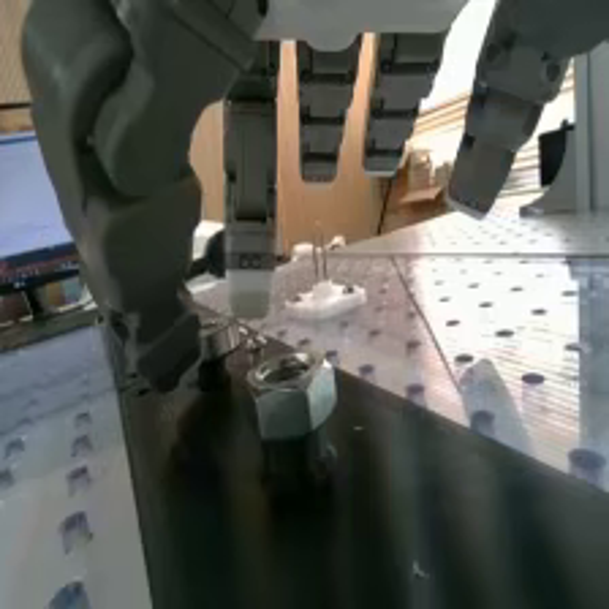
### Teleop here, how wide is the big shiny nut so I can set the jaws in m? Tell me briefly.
Roughly 0.018 metres.

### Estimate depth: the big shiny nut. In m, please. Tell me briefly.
I'd say 0.075 metres.

